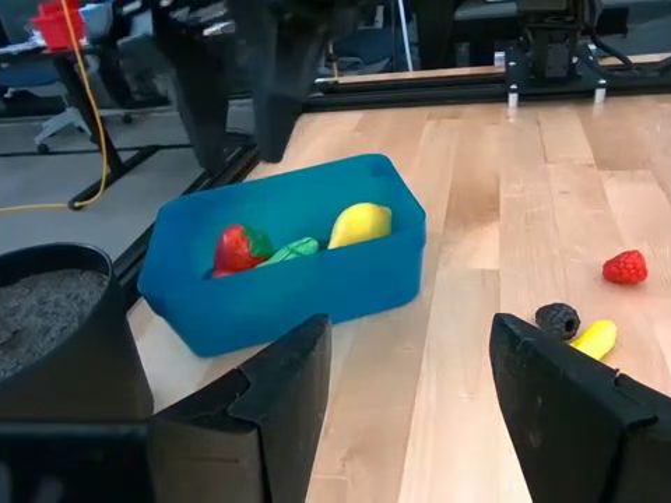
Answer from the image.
Suppose the planner mirrors the frame horizontally. Which side, left or right, holds the dark berry?
=> Left
With x increasing rightward, is the step dx from the image centre to the strawberry @ (625, 271) positive?
=> Yes
